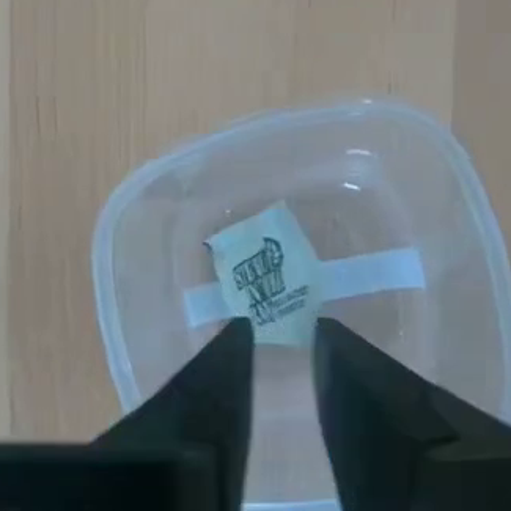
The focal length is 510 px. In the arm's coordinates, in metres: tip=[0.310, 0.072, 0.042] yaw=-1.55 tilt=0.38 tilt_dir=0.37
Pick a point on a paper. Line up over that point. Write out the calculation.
Paper: pixel (268, 263)
Where the gripper would land: (292, 326)
Offset right in the image ≈ -0.008 m
Offset up in the image ≈ 0.019 m
Image right, in the arm's axes = (cos(yaw), sin(yaw)) = (cos(-1.55), sin(-1.55)) = (0.021, -1.000)
Image up, in the arm's axes = (-sin(yaw), cos(yaw)) = (1.000, 0.021)
Move = offset right × image right + offset up × image up = -0.008 × (0.021, -1.000) + 0.019 × (1.000, 0.021) = (0.019, 0.008) m
New position = tip + move = (0.310, 0.072) + (0.019, 0.008) = (0.329, 0.080) m
Length of the move = √(0.019² + 0.008²) = 0.021 m
Lined up before moving (within 0.02 m)? 0.021 ≥ 0.02, so no
